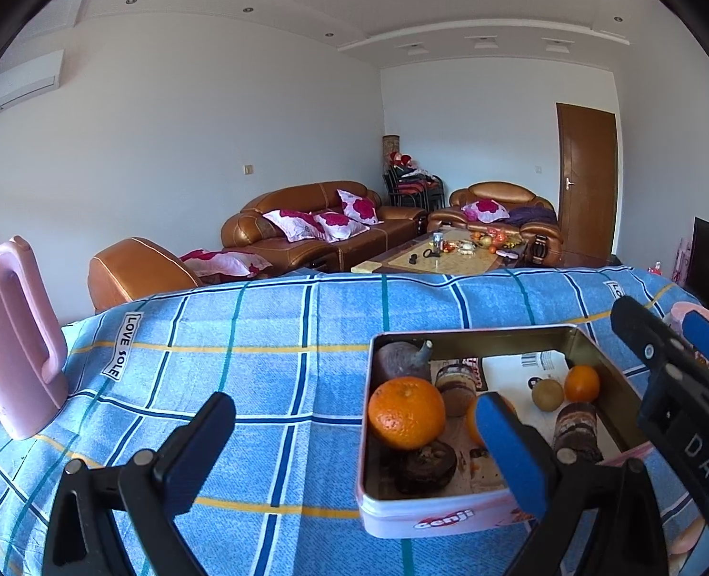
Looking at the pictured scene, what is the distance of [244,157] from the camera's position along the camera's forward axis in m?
2.391

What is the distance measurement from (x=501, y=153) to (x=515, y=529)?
4327 millimetres

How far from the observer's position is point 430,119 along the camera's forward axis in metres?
3.737

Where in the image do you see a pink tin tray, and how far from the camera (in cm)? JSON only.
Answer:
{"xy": [438, 516], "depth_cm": 10.1}

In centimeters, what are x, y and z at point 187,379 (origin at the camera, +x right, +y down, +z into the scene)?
(-16.9, 8.9, 24.8)

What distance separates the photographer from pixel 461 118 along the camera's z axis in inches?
137.84

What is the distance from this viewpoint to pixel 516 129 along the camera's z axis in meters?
3.152

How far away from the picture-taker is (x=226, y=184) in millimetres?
2311

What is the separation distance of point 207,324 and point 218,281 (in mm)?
1143

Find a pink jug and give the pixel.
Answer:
(14, 337)

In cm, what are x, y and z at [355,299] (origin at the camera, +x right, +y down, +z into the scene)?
(0.1, 1.1, 29.5)

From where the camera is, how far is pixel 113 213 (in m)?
1.526

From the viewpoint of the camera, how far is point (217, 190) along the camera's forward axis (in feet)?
7.362

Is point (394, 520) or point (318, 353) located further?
point (318, 353)

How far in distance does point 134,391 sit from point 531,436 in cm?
33.7

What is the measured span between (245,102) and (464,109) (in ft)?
9.721

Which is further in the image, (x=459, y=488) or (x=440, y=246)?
(x=440, y=246)

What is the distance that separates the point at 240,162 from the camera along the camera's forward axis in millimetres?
2373

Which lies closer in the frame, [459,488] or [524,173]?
[459,488]
